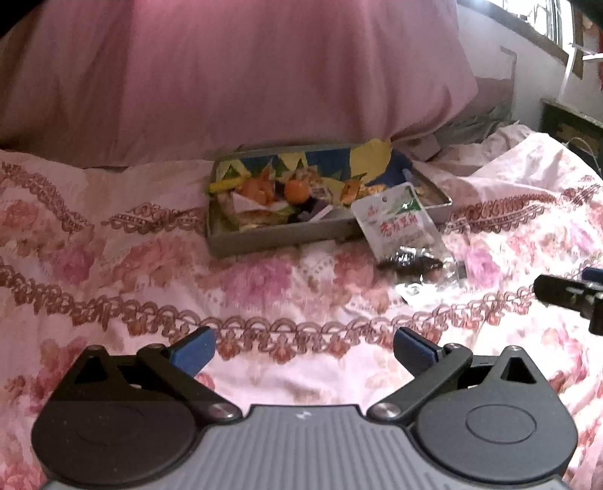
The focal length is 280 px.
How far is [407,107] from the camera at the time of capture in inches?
21.67

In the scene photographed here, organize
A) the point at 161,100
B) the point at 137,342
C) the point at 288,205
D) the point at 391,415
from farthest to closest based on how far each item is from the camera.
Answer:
the point at 161,100
the point at 288,205
the point at 137,342
the point at 391,415

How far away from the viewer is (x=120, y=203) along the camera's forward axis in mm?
434

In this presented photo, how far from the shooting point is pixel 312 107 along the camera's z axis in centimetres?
59.7

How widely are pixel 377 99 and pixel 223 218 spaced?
440 millimetres

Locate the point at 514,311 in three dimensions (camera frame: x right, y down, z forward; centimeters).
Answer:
(26.3, 6.2, 27.6)

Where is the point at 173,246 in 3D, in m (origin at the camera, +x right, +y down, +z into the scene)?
(-0.177, -0.020, 0.347)

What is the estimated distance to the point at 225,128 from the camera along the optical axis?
24.47 inches

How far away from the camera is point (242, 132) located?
2.029 feet

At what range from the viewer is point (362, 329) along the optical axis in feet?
0.879

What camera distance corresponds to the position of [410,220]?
0.349 meters

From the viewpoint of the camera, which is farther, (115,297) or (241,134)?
(241,134)

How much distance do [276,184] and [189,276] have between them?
0.673ft

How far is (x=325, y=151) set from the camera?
0.549m

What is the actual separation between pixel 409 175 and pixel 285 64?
0.404m

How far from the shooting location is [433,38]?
0.445 meters

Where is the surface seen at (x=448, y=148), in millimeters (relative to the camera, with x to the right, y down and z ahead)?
(377, -298, 624)

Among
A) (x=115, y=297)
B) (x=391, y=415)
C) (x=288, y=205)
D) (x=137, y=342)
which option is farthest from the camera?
(x=288, y=205)

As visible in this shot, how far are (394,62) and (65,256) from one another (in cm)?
73.5

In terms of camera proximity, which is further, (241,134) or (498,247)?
(241,134)

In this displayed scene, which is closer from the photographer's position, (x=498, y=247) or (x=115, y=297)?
(x=115, y=297)

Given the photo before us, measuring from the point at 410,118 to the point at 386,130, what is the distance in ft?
0.225

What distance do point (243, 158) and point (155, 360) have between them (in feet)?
1.654
